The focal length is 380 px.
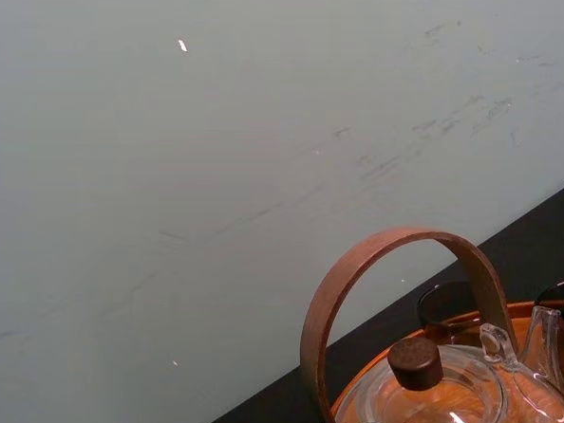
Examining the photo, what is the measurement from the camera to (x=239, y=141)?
38.1 cm

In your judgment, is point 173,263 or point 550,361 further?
point 173,263

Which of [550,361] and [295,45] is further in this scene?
[295,45]

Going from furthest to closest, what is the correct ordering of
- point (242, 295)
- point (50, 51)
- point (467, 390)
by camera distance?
point (242, 295) > point (50, 51) > point (467, 390)

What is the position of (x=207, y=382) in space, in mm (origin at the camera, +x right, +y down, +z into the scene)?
(-85, 195, 424)

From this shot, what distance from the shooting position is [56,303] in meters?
0.360

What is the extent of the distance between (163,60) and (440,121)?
0.317 m

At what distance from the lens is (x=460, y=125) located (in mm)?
461

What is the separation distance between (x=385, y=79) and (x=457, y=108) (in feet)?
0.352

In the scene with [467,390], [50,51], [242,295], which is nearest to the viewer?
[467,390]

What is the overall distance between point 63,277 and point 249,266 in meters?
0.181

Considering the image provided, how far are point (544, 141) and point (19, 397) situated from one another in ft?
2.272

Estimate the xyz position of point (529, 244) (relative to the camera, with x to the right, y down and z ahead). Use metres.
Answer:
(0.303, 0.040, 0.456)

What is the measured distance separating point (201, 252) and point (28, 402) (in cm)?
22.6

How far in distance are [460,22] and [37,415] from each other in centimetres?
62.4

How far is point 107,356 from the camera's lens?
1.260 ft

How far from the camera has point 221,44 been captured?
358 millimetres

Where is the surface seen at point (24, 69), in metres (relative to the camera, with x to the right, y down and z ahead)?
(-0.218, -0.120, 0.318)

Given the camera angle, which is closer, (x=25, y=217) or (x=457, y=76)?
(x=25, y=217)

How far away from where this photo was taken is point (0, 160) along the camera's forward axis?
1.068 ft

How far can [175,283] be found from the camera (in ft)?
1.278

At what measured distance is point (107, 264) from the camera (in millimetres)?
367

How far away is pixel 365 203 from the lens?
1.437 feet
